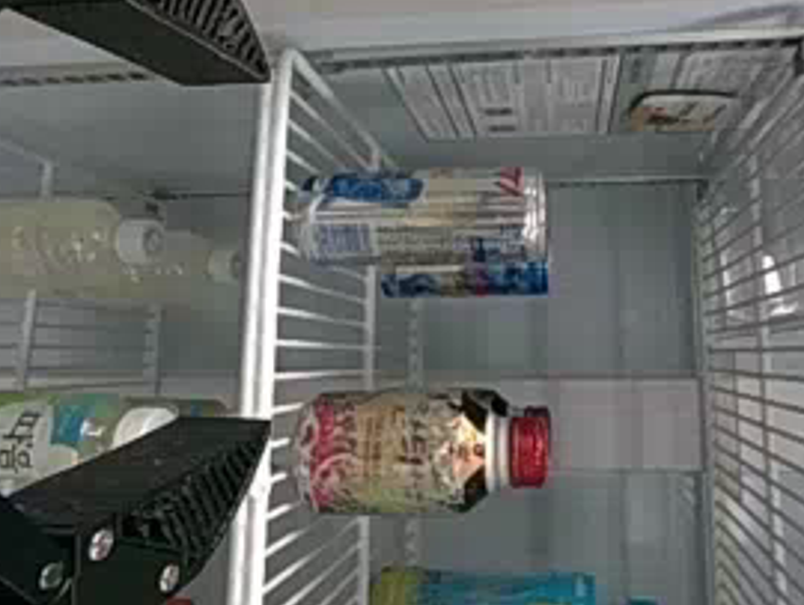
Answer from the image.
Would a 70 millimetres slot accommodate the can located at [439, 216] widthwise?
Yep.
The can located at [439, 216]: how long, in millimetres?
131 millimetres.
